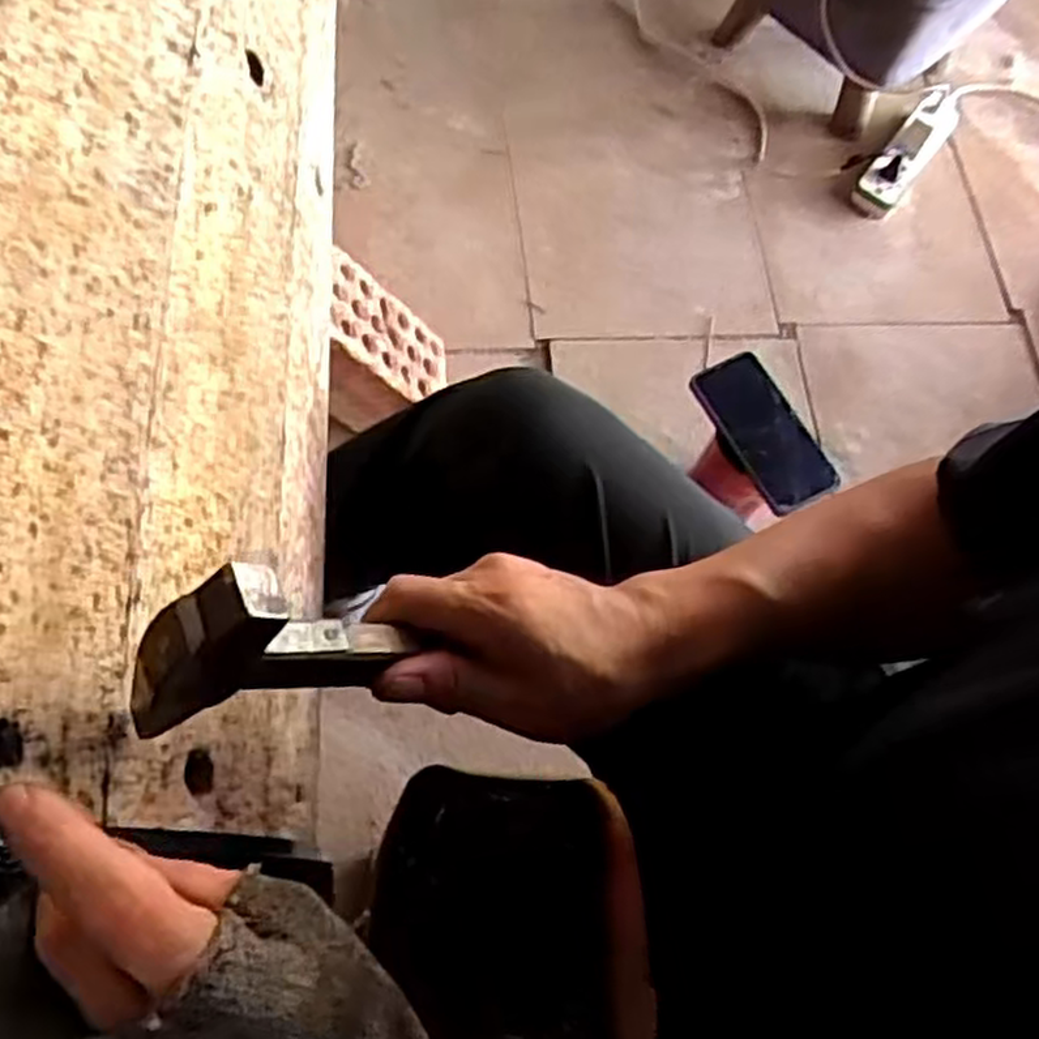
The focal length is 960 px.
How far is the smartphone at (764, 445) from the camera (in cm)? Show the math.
Opposite edges: (712, 365), (808, 502)
Physical size parallel to the image plane ≈ 16.2 cm
Apparent size = √((808 - 712)² + (502 - 365)²) = 167 px
Distance from the camera = focal length × physical size / apparent size = 960 × 16.2 / 167 = 93.1 cm
